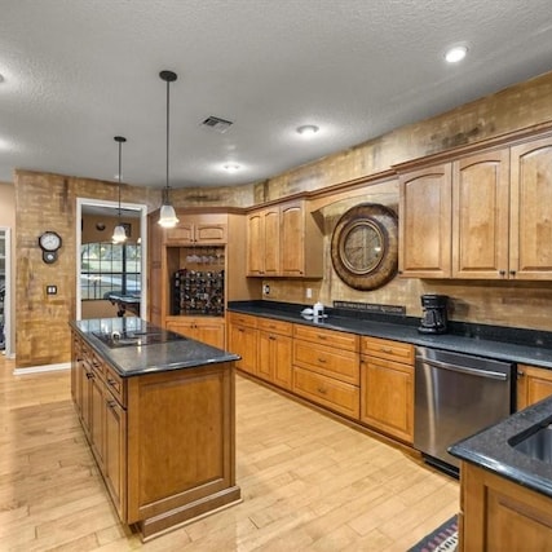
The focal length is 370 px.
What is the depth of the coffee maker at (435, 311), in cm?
313.5
